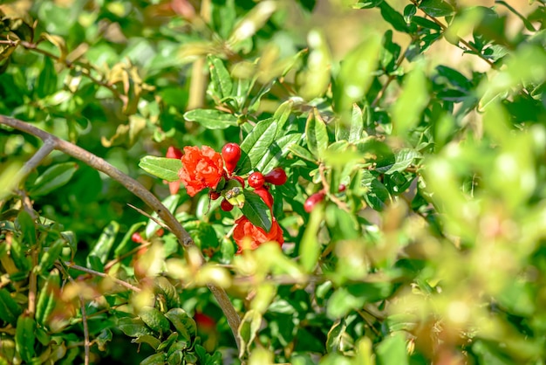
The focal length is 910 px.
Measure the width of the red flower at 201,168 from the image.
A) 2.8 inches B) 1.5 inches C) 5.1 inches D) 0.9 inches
B)
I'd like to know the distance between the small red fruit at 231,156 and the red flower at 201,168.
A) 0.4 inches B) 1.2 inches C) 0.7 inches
B)
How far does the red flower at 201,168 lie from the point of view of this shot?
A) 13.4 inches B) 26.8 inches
B)
